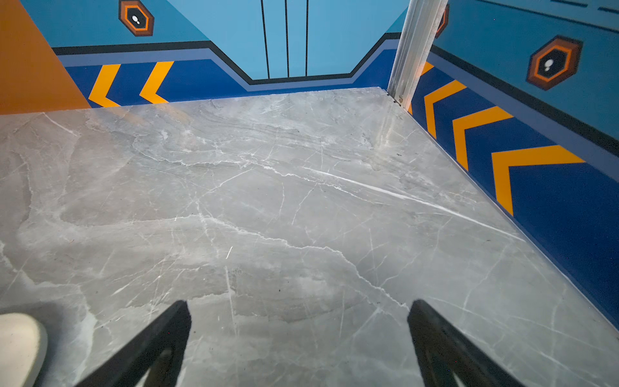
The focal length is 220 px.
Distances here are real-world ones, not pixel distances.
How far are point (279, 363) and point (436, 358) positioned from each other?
0.344 feet

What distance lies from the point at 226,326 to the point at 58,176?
0.276 meters

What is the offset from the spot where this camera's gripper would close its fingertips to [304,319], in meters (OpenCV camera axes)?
(0.003, 0.042, 0.067)

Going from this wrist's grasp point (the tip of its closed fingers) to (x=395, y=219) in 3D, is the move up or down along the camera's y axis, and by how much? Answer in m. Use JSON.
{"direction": "up", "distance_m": 0.020}

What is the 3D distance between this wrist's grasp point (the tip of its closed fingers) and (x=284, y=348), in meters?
0.078

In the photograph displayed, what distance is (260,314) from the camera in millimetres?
164

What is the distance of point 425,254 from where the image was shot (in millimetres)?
197

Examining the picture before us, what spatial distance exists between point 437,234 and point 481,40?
270 millimetres

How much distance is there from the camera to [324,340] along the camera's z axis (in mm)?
153

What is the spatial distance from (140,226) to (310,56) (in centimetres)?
36.9

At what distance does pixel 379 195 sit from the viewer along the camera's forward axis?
243 millimetres

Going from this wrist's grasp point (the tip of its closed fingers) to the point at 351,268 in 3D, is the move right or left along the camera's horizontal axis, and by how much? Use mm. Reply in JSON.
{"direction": "right", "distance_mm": 43}

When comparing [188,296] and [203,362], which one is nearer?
[203,362]

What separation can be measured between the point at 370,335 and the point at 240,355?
9.1 cm

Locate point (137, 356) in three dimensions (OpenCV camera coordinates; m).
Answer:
(-0.050, 0.049, 0.066)

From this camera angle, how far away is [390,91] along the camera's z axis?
0.463 m

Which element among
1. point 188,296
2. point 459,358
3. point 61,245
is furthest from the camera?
point 61,245

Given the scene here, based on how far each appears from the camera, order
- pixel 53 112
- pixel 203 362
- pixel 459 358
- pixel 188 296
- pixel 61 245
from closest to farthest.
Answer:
pixel 459 358
pixel 203 362
pixel 188 296
pixel 61 245
pixel 53 112

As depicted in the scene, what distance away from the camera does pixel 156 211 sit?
226mm

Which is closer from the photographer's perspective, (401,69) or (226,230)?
(226,230)

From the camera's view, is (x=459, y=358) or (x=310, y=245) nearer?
(x=459, y=358)

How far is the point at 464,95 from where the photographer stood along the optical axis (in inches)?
12.95

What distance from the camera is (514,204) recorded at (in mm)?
279

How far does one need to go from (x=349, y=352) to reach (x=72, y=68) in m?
0.534

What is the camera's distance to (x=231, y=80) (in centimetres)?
40.6

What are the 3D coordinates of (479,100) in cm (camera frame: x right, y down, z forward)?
(25.2, -11.5, 30.7)

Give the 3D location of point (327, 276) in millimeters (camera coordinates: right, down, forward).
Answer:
(21, 70, 183)
